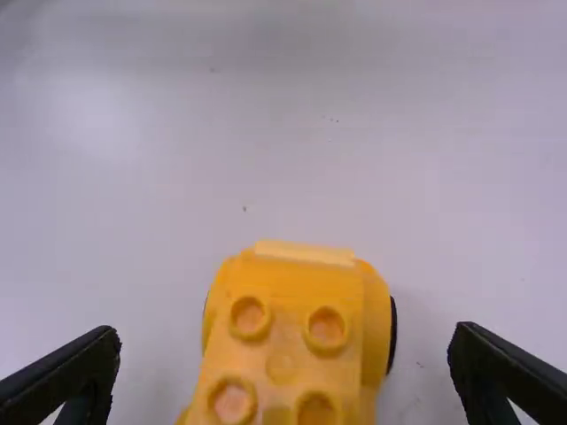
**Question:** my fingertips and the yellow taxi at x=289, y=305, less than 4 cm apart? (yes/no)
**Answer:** yes

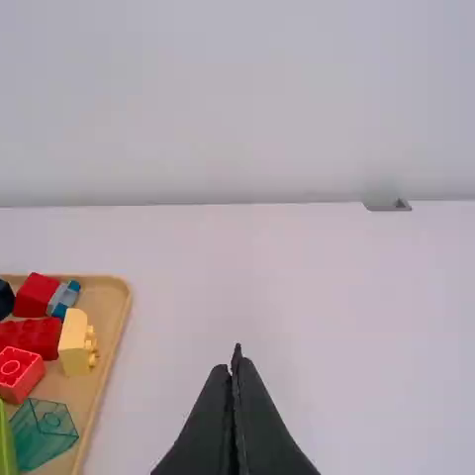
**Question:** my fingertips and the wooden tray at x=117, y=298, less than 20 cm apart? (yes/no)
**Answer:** no

